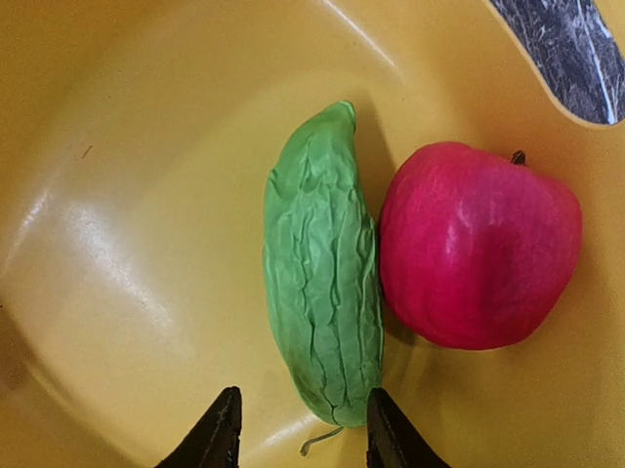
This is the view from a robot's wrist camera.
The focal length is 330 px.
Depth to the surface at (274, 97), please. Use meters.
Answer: Looking through the camera, the surface at (274, 97) is about 0.12 meters away.
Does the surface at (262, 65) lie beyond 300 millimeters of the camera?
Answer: No.
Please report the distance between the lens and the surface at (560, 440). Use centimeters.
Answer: Seen from the camera, the surface at (560, 440) lies at a depth of 7 centimeters.
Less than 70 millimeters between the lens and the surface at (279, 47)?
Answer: No.
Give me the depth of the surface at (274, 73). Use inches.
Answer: Measured from the camera, the surface at (274, 73) is 5 inches away.
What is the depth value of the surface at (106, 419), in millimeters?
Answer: In this image, the depth of the surface at (106, 419) is roughly 147 millimeters.
